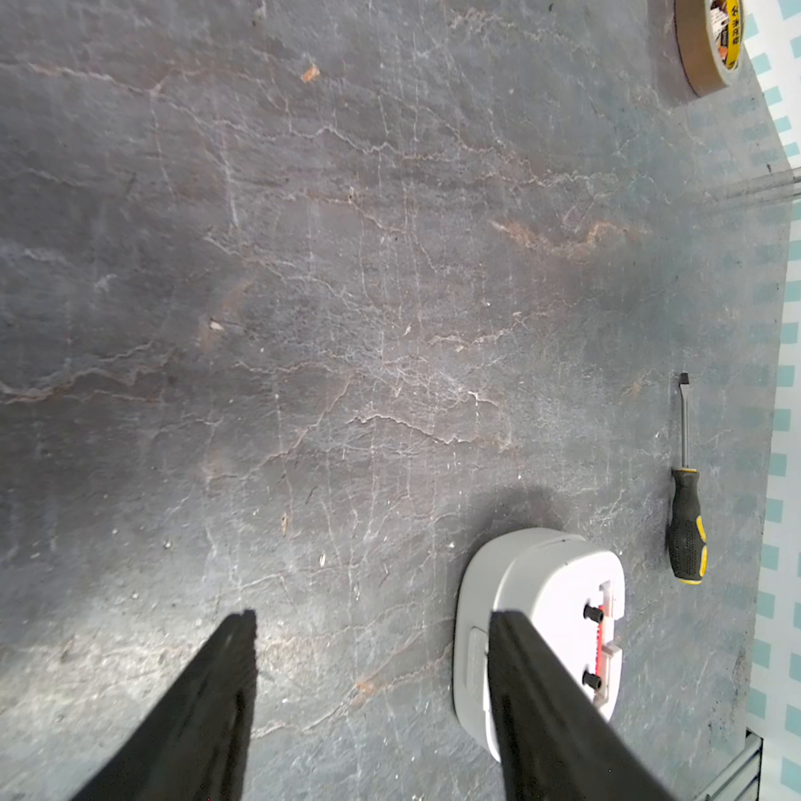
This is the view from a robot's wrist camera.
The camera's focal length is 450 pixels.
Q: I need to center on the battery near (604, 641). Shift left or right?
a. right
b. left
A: a.
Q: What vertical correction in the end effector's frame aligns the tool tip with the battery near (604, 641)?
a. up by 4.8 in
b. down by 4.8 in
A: b.
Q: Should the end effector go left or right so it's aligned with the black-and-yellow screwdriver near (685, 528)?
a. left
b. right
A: b.
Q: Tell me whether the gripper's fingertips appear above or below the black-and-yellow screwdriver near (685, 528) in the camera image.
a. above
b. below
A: b.
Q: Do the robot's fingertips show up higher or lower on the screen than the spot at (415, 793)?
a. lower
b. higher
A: b.
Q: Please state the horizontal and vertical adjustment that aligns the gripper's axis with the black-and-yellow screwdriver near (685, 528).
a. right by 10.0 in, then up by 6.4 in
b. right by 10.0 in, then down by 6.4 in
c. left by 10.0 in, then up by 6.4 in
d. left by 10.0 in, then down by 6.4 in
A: b.
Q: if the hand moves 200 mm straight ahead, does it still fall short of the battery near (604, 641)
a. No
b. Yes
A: a.
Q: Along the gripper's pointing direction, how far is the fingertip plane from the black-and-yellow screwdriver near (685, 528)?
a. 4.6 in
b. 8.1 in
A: b.
